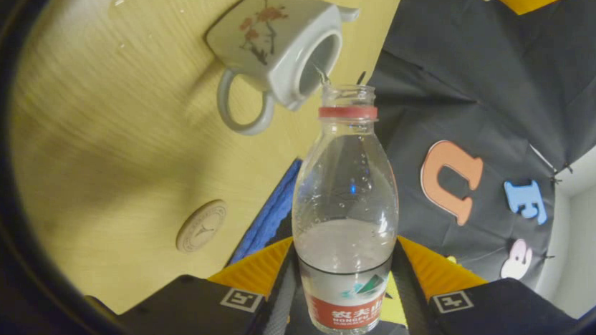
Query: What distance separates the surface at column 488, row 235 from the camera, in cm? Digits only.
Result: 66
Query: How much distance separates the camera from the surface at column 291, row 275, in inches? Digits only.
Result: 5
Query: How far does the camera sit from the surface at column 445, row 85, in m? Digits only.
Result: 0.85
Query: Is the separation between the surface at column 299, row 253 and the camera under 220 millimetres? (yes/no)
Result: Yes
